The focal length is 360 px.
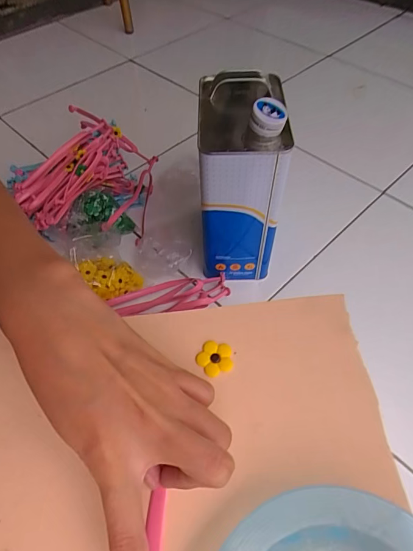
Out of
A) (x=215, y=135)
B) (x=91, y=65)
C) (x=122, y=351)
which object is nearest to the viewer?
(x=122, y=351)

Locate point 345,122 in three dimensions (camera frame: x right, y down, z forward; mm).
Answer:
(391, -430, 1006)

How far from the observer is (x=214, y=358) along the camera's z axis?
9.44 inches

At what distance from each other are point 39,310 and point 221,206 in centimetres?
30.2

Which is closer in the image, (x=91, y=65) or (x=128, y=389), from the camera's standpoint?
(x=128, y=389)

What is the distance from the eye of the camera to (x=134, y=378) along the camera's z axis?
182 mm

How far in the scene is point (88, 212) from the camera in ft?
1.91

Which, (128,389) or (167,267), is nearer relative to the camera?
(128,389)

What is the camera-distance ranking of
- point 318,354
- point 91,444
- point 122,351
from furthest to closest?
point 318,354 > point 122,351 > point 91,444

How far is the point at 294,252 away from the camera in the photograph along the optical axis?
0.76 meters

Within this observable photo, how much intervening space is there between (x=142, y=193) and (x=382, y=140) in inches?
32.39

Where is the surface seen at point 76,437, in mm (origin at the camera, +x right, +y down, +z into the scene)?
(-61, 76, 168)

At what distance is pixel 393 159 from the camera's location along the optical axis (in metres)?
1.15

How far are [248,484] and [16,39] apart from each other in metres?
1.30

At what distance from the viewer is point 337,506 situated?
0.578 feet

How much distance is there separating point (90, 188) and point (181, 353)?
44.8 cm

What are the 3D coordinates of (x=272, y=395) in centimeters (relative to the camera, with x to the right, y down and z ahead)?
(4.2, 7.6, 22.7)

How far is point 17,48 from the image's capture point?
1049 mm

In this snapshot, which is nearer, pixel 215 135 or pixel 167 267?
pixel 215 135

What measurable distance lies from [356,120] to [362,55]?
18.3cm

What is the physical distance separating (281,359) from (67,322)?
138 millimetres

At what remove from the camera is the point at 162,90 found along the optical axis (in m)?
0.95

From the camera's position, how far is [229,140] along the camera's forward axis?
401 millimetres
